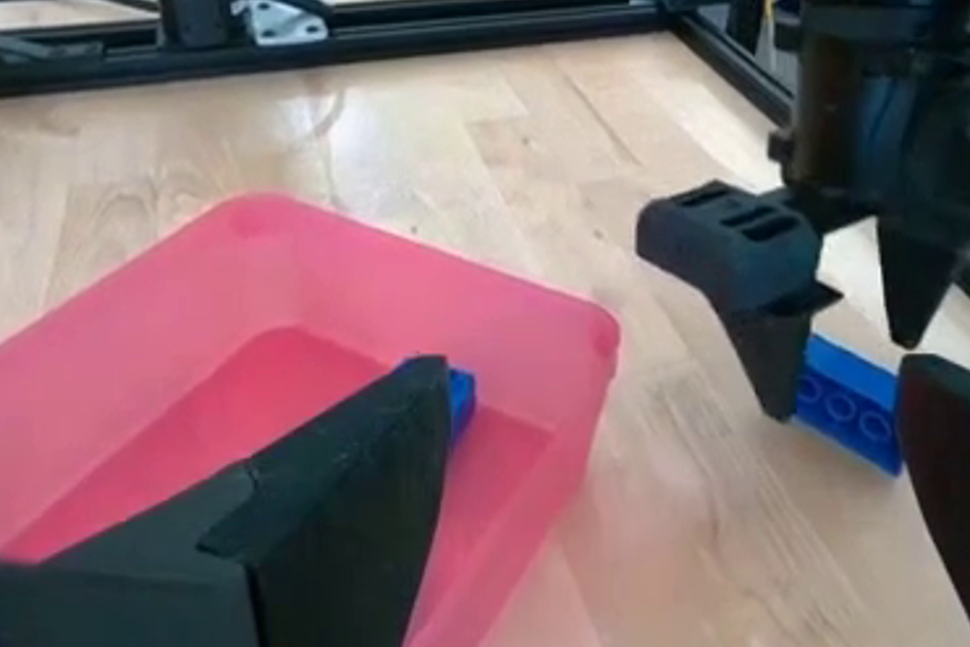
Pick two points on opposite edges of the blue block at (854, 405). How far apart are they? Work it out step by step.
Actual size ≈ 3.3 cm
Opposite edges: (837, 439), (874, 367)
Apparent size = √((874 − 837)² + (439 − 367)²) = 81 px
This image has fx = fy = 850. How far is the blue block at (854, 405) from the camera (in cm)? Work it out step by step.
Distance = focal length × actual size ÷ apparent size = 850 × 3.3 ÷ 81 = 34.6 cm
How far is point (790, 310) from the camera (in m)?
0.270
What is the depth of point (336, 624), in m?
0.072
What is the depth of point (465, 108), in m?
0.578
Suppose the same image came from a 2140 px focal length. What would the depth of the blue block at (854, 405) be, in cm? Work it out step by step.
Distance = focal length × actual size ÷ apparent size = 2140 × 3.3 ÷ 81 = 87.2 cm
